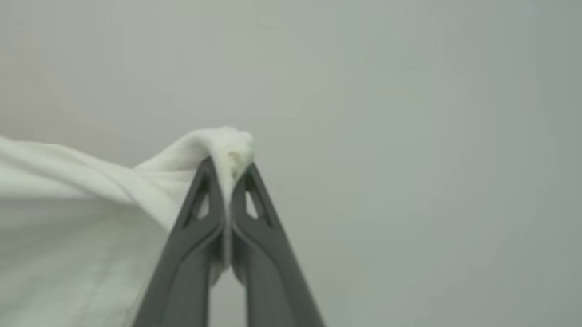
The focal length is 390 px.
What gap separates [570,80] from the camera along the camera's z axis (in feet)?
1.200

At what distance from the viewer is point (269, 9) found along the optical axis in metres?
0.289

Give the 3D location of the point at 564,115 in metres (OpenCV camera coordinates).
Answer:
(0.227, -0.041, 0.360)

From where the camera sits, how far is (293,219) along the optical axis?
1.105 ft

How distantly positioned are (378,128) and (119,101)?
0.207 metres

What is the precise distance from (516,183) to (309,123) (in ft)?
0.613

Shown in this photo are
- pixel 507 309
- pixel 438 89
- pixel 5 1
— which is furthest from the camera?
pixel 507 309

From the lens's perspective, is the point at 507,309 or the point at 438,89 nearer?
the point at 438,89

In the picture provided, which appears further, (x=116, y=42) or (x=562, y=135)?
(x=562, y=135)

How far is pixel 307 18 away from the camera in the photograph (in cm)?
29.8

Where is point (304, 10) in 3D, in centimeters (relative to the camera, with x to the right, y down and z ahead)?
(1.0, -11.6, 29.7)

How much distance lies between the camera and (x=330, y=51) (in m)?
0.306

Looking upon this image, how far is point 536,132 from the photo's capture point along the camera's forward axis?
0.352 metres

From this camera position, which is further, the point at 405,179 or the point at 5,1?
the point at 405,179

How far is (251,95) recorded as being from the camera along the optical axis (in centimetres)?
30.3

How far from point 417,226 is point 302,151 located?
121 mm

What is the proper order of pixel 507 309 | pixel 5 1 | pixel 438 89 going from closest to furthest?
1. pixel 5 1
2. pixel 438 89
3. pixel 507 309

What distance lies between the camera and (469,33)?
0.339 m

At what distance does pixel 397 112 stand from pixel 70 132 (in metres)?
0.262

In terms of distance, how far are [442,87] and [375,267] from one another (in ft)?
0.534

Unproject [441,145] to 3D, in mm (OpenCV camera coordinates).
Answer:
(120, -15, 340)

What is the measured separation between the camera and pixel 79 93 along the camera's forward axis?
0.280m

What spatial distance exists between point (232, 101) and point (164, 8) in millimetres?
86
